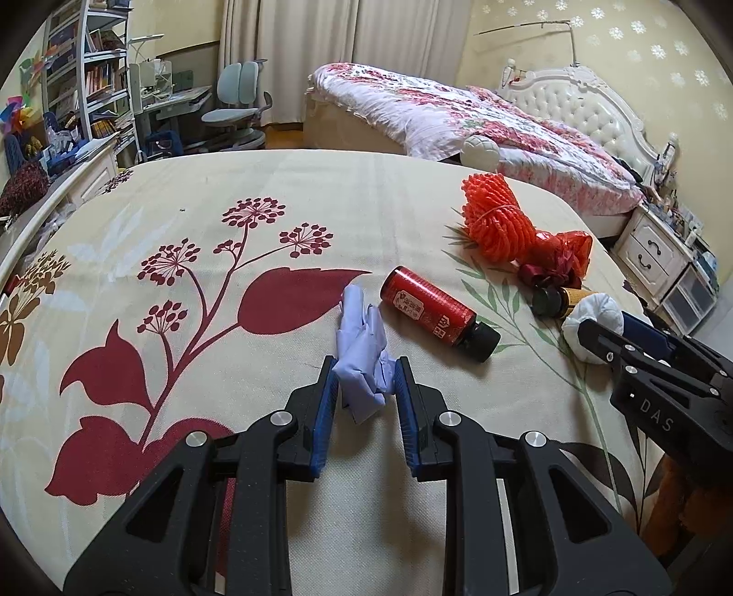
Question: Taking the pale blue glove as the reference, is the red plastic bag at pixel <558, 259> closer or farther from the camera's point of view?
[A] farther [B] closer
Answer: [A] farther

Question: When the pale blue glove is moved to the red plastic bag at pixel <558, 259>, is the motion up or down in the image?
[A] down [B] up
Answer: [B] up

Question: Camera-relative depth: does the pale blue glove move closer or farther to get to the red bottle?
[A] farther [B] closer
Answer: [A] farther

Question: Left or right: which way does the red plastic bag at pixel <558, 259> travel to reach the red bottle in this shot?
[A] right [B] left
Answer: [B] left

